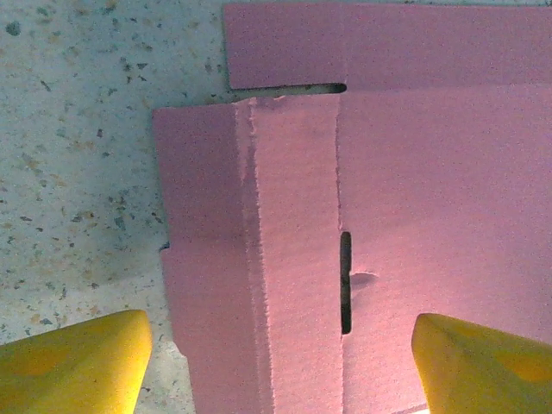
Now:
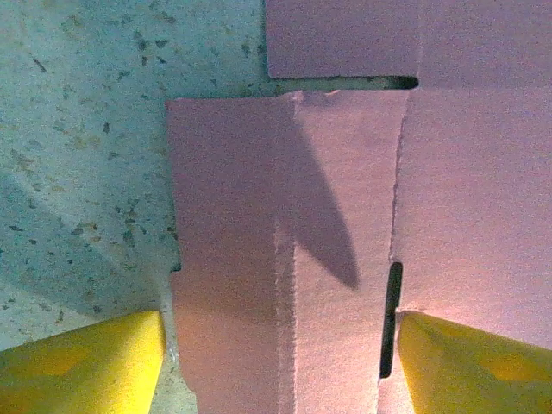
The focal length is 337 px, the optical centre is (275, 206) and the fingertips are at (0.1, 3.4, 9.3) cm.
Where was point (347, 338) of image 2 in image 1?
[310, 298]
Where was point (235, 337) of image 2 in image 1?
[217, 303]
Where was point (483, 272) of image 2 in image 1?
[420, 237]
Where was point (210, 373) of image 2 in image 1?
[198, 336]
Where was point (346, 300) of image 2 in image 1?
[306, 265]
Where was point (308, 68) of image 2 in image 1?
[259, 80]
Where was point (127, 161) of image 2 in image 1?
[117, 159]
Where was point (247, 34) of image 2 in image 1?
[208, 57]
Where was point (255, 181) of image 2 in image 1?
[225, 169]
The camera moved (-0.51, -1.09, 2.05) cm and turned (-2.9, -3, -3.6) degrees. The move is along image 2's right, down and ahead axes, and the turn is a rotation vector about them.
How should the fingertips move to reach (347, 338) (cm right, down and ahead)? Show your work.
Match in image 1: (310, 298)
Lens distortion: small
Corrected for the turn = (310, 298) rotated by (2.9, 3, 3.6) degrees = (322, 283)
Shift in y = 283 - 338 = -55 px
Pixels from centre = 283 - 206 = 77 px
Depth = (focal length * move down - pixels from centre * move ahead) / shift = (337 * (-1.09) - 77 * 2.05) / (-55) = (-367.33 - 157.85) / (-55) = -525.18 / (-55) = 9.5 cm
Right of the camera = (x - centre x) * depth / focal length = (347 - 275) * 9.5 / 337 = 2.0 cm
Down from the camera = (y - centre y) * depth / focal length = (338 - 206) * 9.5 / 337 = 3.7 cm
From the fingertips = (right, down, depth) - fingertips = (2.0, 3.7, 9.5) - (0.1, 3.4, 9.3) = (1.9, 0.3, 0.2) cm
Between the fingers? yes
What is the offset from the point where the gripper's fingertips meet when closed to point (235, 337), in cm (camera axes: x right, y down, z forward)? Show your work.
Match in image 1: (217, 303)
Lens distortion: small
Corrected for the turn = (217, 303) rotated by (2.9, 3, 3.6) degrees = (230, 281)
Shift in y = 281 - 337 = -56 px
Pixels from centre = 281 - 206 = 75 px
Depth = (focal length * move down - pixels from centre * move ahead) / shift = (337 * (-1.09) - 75 * 2.05) / (-56) = (-367.33 - 153.75) / (-56) = -521.08 / (-56) = 9.3 cm
Right of the camera = (x - centre x) * depth / focal length = (235 - 275) * 9.3 / 337 = -1.1 cm
Down from the camera = (y - centre y) * depth / focal length = (337 - 206) * 9.3 / 337 = 3.6 cm
From the fingertips = (right, down, depth) - fingertips = (-1.1, 3.6, 9.3) - (0.1, 3.4, 9.3) = (-1.2, 0.2, 0.0) cm
Between the fingers? yes
